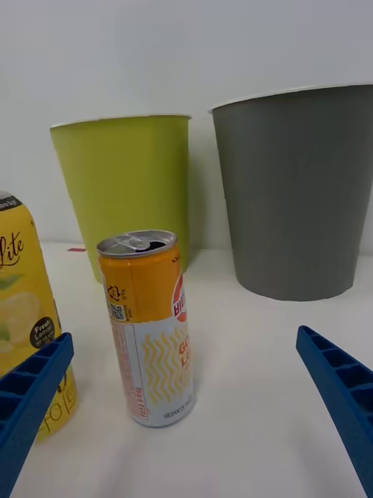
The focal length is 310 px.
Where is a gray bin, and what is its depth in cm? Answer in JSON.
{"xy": [297, 189], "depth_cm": 31.9}
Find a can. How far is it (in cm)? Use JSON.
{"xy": [144, 289], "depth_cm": 18.0}
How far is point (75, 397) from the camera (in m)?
0.242
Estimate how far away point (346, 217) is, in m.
0.333
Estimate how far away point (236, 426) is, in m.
0.215
